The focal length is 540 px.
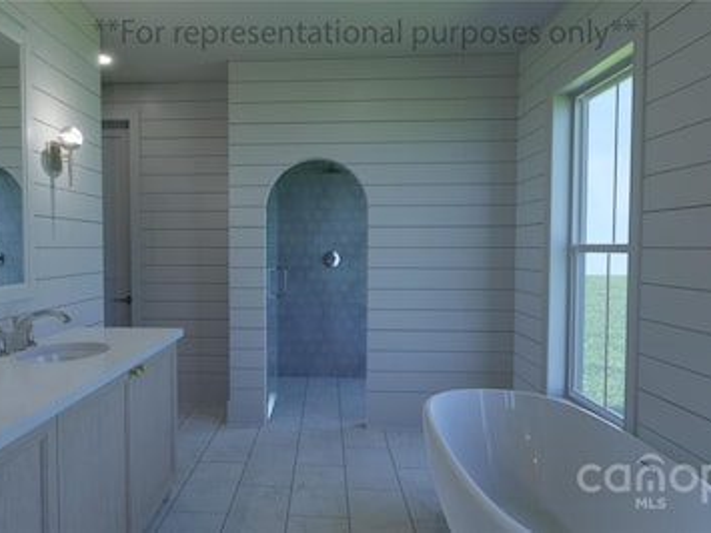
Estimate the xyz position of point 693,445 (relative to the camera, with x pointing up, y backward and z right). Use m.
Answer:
(-0.60, -1.96, 1.12)

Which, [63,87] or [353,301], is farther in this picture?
[353,301]

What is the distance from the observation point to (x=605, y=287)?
9.22ft

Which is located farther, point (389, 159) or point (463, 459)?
point (389, 159)

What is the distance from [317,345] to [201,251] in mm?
1774

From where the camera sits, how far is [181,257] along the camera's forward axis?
4.11 m

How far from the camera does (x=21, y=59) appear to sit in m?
2.13

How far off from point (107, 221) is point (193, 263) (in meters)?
0.77

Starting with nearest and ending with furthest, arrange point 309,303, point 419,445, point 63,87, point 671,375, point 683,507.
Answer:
point 683,507 → point 671,375 → point 63,87 → point 419,445 → point 309,303

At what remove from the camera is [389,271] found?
381cm

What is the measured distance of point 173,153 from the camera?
4.07 meters

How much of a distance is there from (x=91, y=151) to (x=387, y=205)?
193cm

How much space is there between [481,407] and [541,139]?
1.63 m

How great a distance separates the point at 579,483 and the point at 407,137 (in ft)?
7.68

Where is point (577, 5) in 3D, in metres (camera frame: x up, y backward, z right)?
(1.32, -2.89, 1.10)

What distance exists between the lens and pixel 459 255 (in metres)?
3.80

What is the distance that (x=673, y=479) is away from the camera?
182 centimetres

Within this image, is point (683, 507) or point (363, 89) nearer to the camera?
point (683, 507)

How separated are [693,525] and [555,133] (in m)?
2.10

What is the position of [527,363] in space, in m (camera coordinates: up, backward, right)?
(-0.61, -3.53, 1.05)

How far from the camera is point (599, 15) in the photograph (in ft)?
8.70

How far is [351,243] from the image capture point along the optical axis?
534cm

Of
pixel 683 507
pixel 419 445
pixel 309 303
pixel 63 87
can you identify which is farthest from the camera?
pixel 309 303
